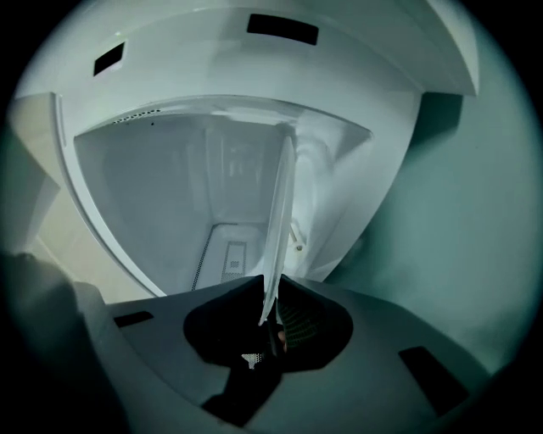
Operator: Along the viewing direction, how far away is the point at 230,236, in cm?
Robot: 37.5 centimeters
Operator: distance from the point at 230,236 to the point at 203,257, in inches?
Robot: 4.2 inches
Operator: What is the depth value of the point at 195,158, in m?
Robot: 0.244 meters
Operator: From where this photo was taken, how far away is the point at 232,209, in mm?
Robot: 374 millimeters
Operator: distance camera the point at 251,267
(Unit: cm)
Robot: 31.5 centimeters
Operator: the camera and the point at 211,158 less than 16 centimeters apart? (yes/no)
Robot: No
